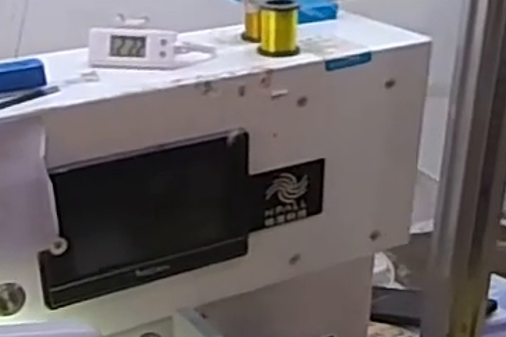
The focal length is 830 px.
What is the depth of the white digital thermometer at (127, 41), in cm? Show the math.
Endpoints: (88, 41), (176, 43)
Actual size ≈ 5.3 cm
Apparent size = √((176 - 88)² + (43 - 41)²) = 88 px
Depth = focal length · actual size / apparent size = 830 · 5.3 / 88 = 50.0 cm
